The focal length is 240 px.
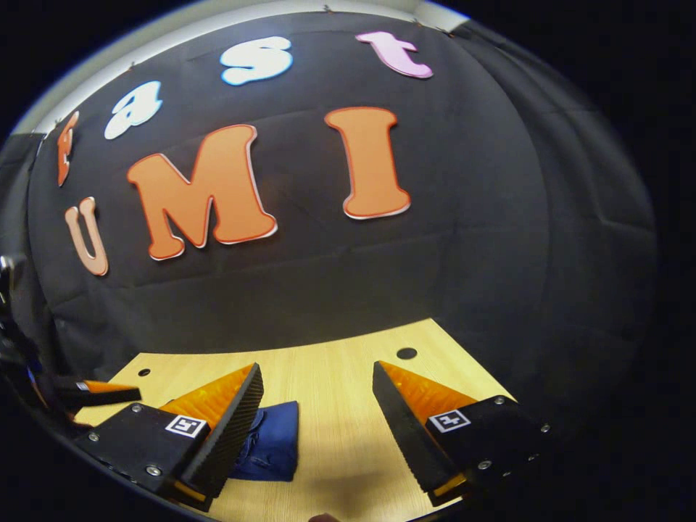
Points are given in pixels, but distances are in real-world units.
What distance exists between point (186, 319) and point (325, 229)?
522mm

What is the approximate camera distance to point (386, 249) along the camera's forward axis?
607mm

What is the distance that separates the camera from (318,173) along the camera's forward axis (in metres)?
0.525

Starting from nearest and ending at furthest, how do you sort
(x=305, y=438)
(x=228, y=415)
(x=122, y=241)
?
(x=228, y=415) < (x=305, y=438) < (x=122, y=241)

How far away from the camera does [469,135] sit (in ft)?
1.697

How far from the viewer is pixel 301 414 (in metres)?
0.376

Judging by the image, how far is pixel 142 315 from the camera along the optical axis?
53.7 cm

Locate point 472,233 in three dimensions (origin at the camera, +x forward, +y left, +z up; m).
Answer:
(0.596, -0.357, 0.088)

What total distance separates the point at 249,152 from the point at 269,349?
63.7 centimetres

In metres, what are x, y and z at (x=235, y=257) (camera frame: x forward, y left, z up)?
(0.547, 0.286, 0.013)

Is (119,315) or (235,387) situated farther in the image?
(119,315)

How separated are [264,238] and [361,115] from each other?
441mm

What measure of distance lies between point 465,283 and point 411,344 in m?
0.261

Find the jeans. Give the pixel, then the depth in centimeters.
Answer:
(272, 441), 29.2 centimeters

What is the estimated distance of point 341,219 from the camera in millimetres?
567

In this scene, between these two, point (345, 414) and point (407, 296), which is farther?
point (407, 296)

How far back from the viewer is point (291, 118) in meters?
0.468

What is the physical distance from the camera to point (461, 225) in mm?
594
